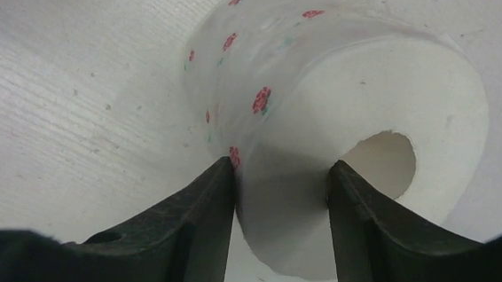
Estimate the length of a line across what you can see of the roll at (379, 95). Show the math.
Actual size: about 10.1 cm
Opposite edges: (230, 157), (467, 60)
Apparent size = sqrt((467 - 230)^2 + (157 - 60)^2) = 256 px
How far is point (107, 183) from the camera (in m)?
0.236
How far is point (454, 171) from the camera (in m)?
0.167
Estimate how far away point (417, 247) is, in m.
0.064
